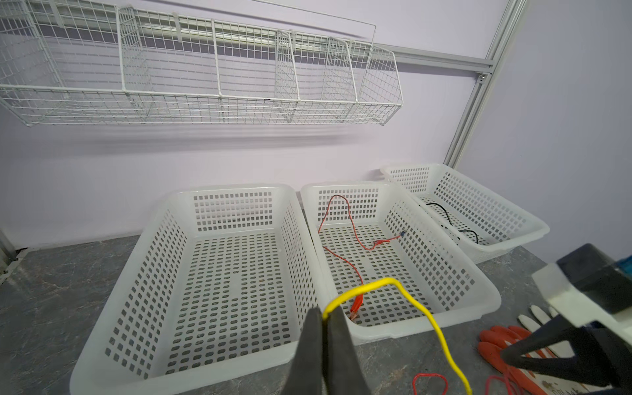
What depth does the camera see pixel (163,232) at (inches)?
16
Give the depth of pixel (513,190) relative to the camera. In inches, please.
27
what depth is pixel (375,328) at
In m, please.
0.27
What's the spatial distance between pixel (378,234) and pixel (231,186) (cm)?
37
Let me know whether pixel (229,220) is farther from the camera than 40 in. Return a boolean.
false
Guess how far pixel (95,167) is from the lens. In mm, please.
435
